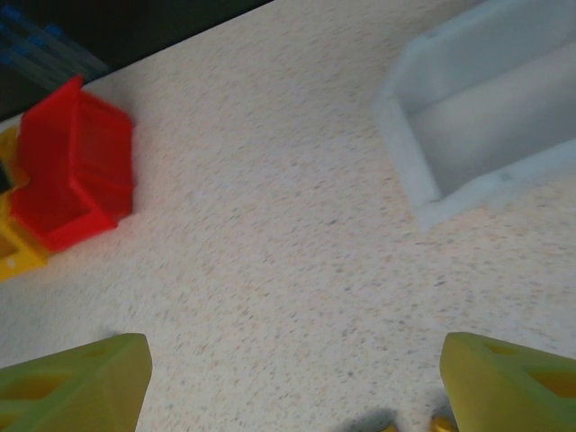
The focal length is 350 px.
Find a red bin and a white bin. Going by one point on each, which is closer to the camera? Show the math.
Red bin: pixel (76, 171), depth ≈ 37.0 cm
White bin: pixel (485, 135), depth ≈ 28.3 cm
Compare the depths: 28.3 < 37.0
Answer: white bin
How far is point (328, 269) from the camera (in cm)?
31.2
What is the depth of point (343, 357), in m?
0.290
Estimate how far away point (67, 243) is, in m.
0.424
